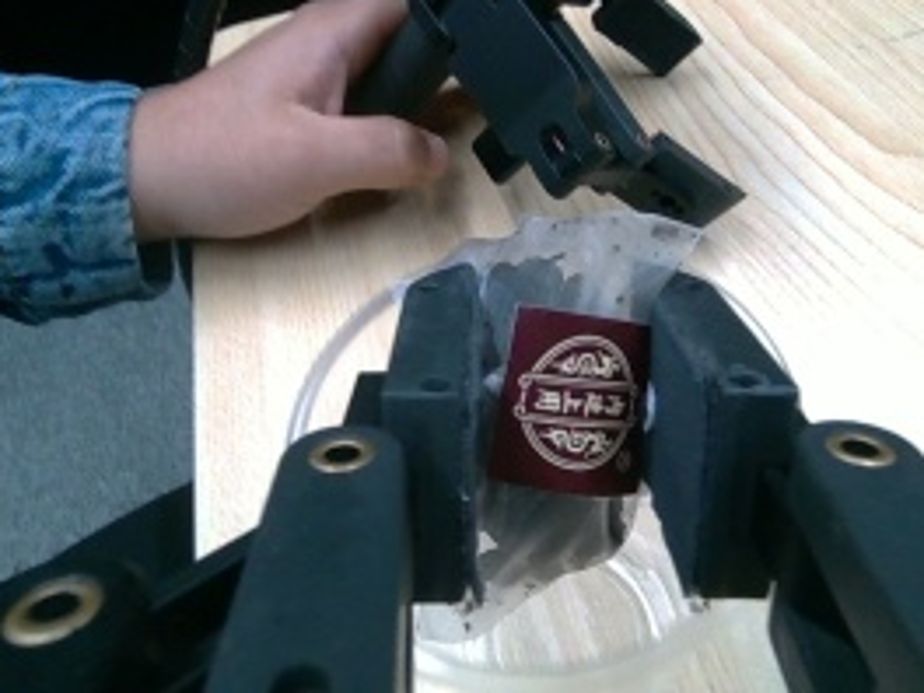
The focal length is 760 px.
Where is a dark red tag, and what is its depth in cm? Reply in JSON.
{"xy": [568, 435], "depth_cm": 9.0}
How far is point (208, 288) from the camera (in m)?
0.257
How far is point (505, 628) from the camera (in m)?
0.174
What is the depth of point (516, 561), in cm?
9.4
